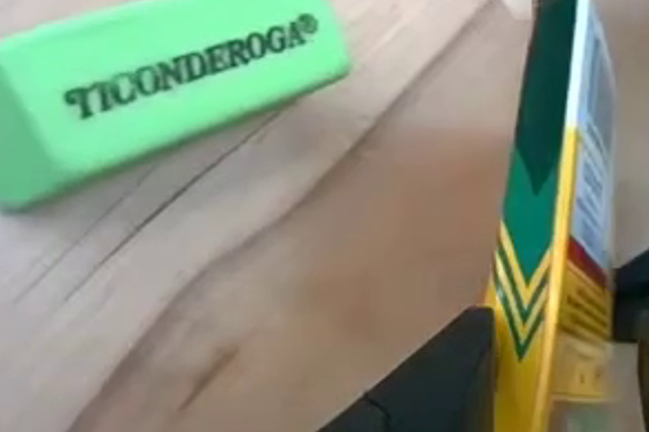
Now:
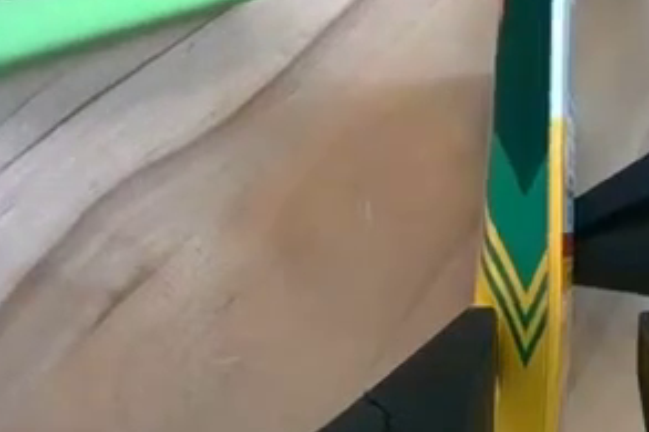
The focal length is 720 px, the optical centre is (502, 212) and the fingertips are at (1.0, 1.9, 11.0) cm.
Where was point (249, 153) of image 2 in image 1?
[319, 234]
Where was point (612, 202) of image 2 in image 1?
out of view
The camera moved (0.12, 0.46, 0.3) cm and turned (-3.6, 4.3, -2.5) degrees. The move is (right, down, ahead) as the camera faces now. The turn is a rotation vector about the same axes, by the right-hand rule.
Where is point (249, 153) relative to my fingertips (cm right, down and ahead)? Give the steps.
Same point in image 1: (319, 234)
Lens distortion: small
Corrected for the turn = (319, 234) rotated by (3.6, -4.3, 2.5) degrees = (260, 179)
Disparity in y = 179 - 153 = 26 px
Pixels from centre = 179 - 212 = -33 px
Depth = (focal length * move down - pixels from centre * move ahead) / disparity = (720 * 0.46 - (-33) * 0.3) / 26 = (331.2 - (-9.9)) / 26 = 341.1 / 26 = 13.1 cm
Right of the camera = (x - centre x) * depth / focal length = (249 - 502) * 13.1 / 720 = -4.6 cm
Down from the camera = (y - centre y) * depth / focal length = (153 - 212) * 13.1 / 720 = -1.1 cm
From the fingertips = (right, down, depth) - fingertips = (-4.6, -1.1, 13.1) - (1.0, 1.9, 11.0) = (-5.6, -3.0, 2.1) cm
Between the fingers? no
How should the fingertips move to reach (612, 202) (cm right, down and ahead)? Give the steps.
Same point in image 1: out of view, so can't triangulate
Estimated depth ~ 16.7 cm
Right of the camera = (x - centre x) * depth / focal length = (612 - 502) * 16.7 / 720 = 2.6 cm
Down from the camera = (y - centre y) * depth / focal length = (202 - 212) * 16.7 / 720 = -0.2 cm
From the fingertips = (right, down, depth) - fingertips = (2.6, -0.2, 16.7) - (1.0, 1.9, 11.0) = (1.6, -2.1, 5.7) cm
Between the fingers? no
